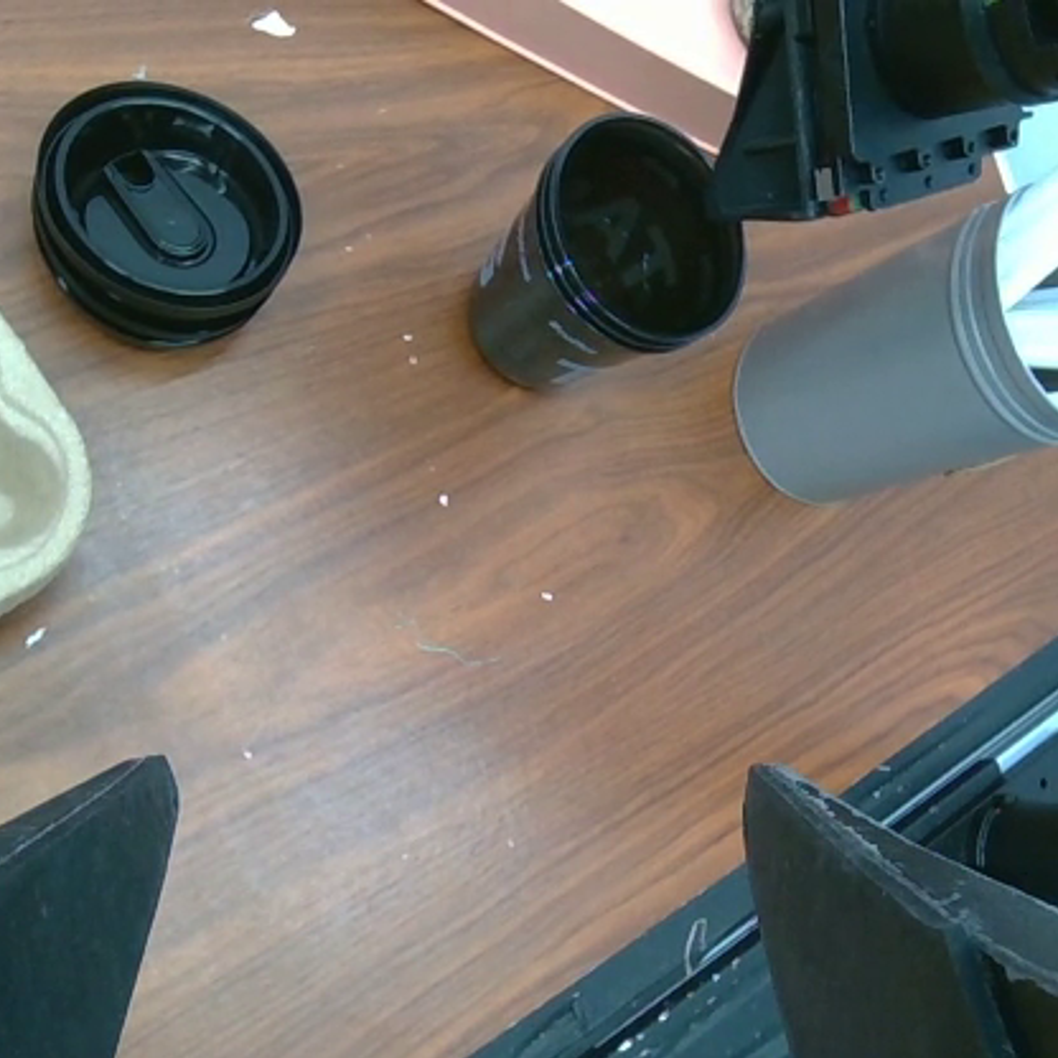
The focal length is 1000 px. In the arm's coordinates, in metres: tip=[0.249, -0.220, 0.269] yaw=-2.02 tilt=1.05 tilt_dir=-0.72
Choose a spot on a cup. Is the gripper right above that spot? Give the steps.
Cup: pixel (614, 268)
Going straight down, the gripper lands at: (187, 772)
Gap right in the picture ≈ 0.154 m
Gap up in the picture ≈ 0.212 m
Picture right, in the arm's axes = (cos(yaw), sin(yaw)) = (cos(-2.02), sin(-2.02)) = (-0.434, -0.901)
Picture up, in the arm's axes = (-sin(yaw), cos(yaw)) = (0.901, -0.434)
Move = gap right * picture right + gap up * picture up = 0.154 * (-0.434, -0.901) + 0.212 * (0.901, -0.434) = (0.124, -0.231) m
Target = tip + move = (0.249, -0.220) + (0.124, -0.231) = (0.373, -0.451) m
Length of the move = sqrt(0.124^2 + (-0.231)^2) = 0.262 m
Lined up (within 0.02 m)? 0.262 >= 0.02, so no
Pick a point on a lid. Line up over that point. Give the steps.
Lid: pixel (169, 204)
Going straight down, the gripper lands at: (187, 772)
Gap right in the picture ≈ -0.023 m
Gap up in the picture ≈ 0.207 m
Picture right, in the arm's axes = (cos(yaw), sin(yaw)) = (cos(-2.02), sin(-2.02)) = (-0.434, -0.901)
Picture up, in the arm's axes = (-sin(yaw), cos(yaw)) = (0.901, -0.434)
Move = gap right * picture right + gap up * picture up = -0.023 * (-0.434, -0.901) + 0.207 * (0.901, -0.434) = (0.196, -0.069) m
Target = tip + move = (0.249, -0.220) + (0.196, -0.069) = (0.445, -0.289) m
Length of the move = sqrt(0.196^2 + (-0.069)^2) = 0.208 m
Lined up before moving (within 0.02 m)? 0.208 >= 0.02, so no
